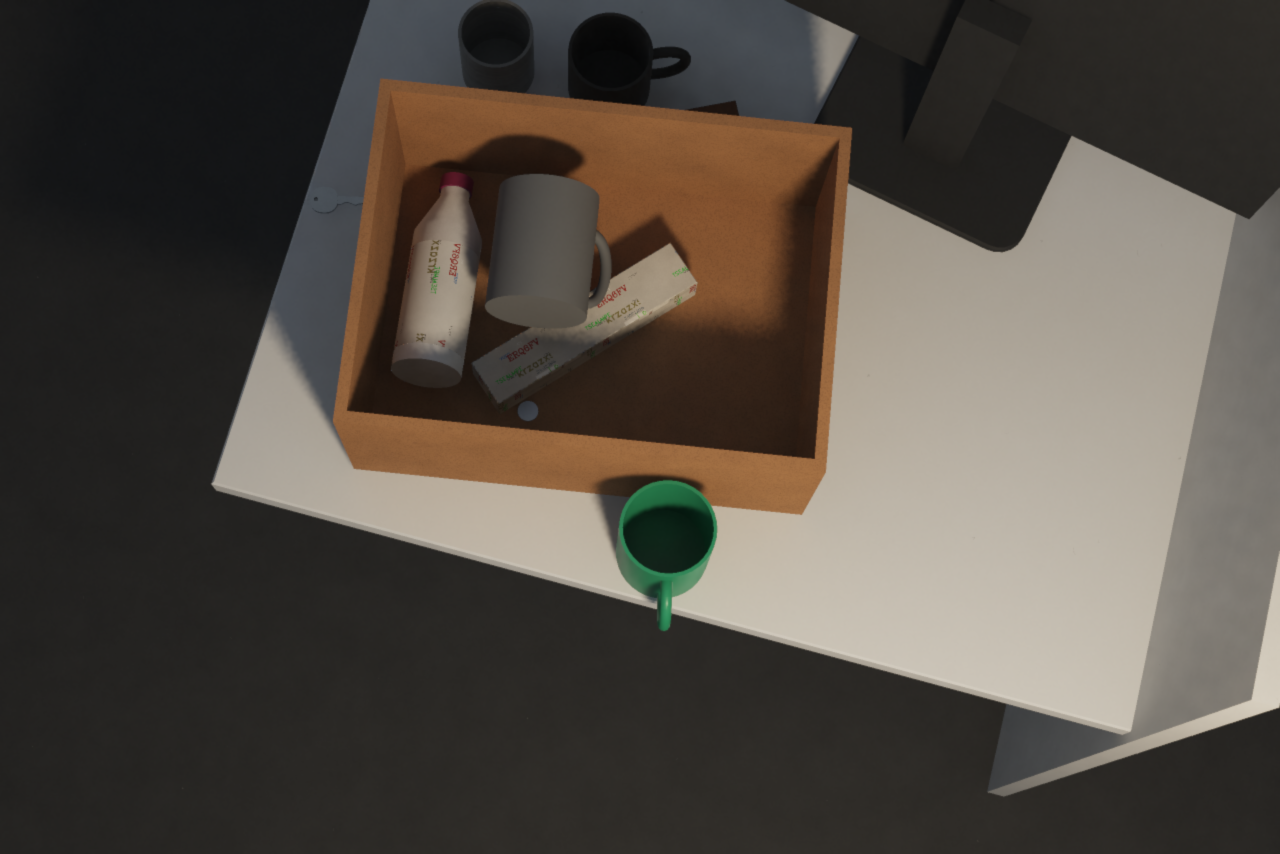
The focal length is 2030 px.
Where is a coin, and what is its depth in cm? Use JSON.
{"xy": [527, 411], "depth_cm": 181.0}
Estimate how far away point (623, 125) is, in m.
1.728
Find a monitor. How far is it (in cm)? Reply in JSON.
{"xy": [1065, 74], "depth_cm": 167.7}
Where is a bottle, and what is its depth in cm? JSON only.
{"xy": [439, 290], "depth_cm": 176.3}
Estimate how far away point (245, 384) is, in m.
1.812
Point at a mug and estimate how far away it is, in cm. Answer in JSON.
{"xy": [617, 60], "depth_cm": 189.7}
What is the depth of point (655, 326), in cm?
183.6
